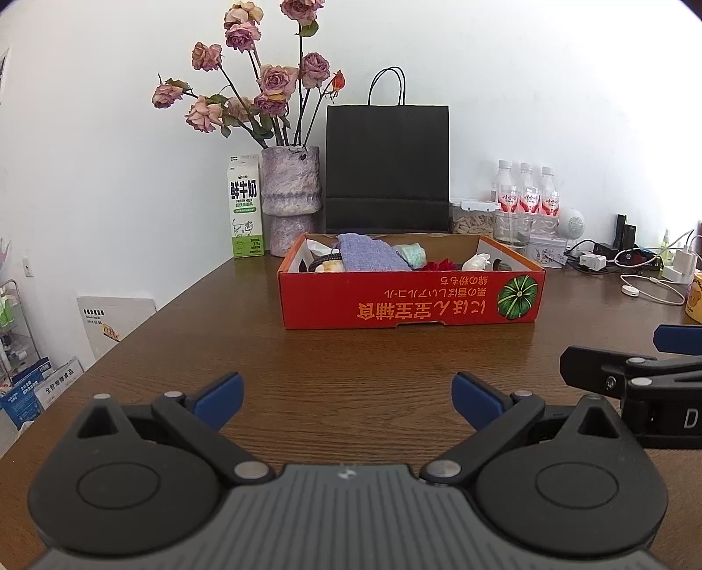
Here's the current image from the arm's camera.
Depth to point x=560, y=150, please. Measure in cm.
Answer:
66.1 cm.
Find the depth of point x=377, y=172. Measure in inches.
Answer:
25.0 in.
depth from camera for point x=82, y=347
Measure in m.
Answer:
1.023 m.
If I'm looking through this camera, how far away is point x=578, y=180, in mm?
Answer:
681 mm.
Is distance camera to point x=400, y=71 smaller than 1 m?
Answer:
Yes.
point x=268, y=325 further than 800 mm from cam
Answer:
No.
